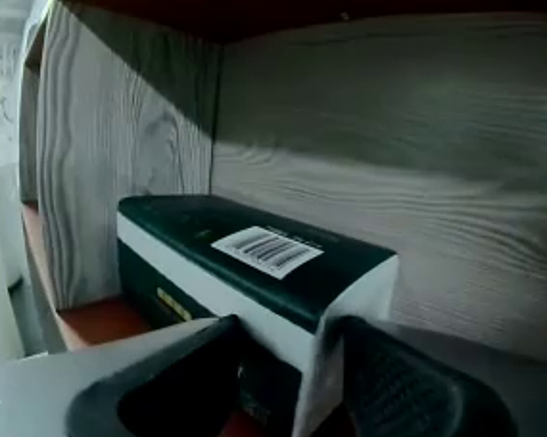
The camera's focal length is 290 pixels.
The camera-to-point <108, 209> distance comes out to 18.8 cm.
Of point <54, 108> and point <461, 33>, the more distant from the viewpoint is point <54, 108>.
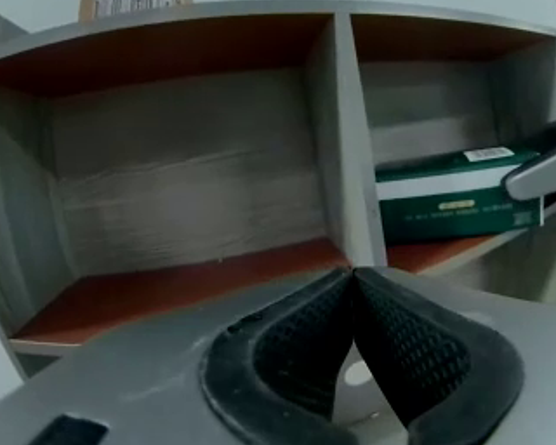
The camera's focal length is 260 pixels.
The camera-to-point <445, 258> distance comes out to 19.2 cm.
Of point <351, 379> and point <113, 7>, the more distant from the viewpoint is point <351, 379>.
